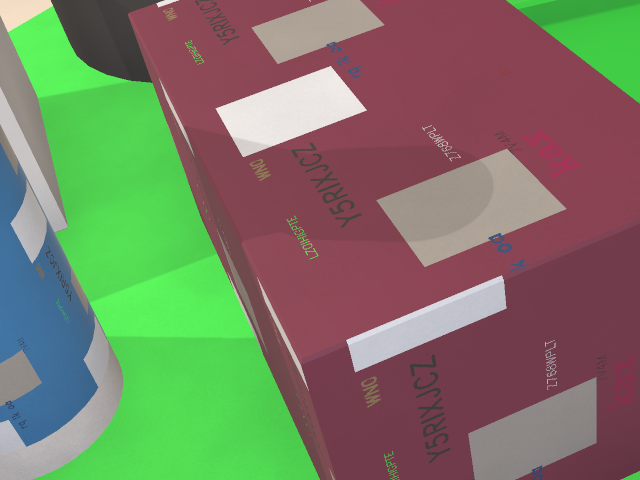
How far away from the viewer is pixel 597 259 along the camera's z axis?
7.98 inches

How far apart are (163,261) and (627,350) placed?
19.7 cm

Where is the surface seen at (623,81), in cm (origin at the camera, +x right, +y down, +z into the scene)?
(12.6, -6.6, 39.4)

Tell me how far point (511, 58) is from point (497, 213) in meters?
0.064

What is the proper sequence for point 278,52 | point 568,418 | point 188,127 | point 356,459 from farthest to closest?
point 278,52 → point 188,127 → point 568,418 → point 356,459

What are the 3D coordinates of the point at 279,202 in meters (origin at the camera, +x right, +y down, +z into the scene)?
(-0.010, -0.009, 0.229)

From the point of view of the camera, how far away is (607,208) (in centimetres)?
20.5

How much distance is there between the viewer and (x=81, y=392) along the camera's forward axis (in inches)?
11.69

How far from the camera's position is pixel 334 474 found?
21.5cm

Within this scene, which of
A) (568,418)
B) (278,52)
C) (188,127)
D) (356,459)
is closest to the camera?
(356,459)

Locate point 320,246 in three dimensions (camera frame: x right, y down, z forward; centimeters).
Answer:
(0.0, 0.1, 21.4)

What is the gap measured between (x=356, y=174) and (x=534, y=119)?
4.6 centimetres

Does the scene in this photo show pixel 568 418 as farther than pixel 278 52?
No

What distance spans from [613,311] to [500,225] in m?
0.034

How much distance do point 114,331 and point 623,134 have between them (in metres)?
0.199

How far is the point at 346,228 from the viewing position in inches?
8.53

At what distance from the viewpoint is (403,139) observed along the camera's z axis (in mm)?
238

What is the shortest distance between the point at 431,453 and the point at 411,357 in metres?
0.035

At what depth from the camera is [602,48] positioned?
41.5cm

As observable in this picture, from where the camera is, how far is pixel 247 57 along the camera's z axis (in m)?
0.284

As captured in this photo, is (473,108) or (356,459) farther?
(473,108)

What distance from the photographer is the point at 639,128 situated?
22.3 cm

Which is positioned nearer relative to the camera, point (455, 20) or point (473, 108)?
point (473, 108)
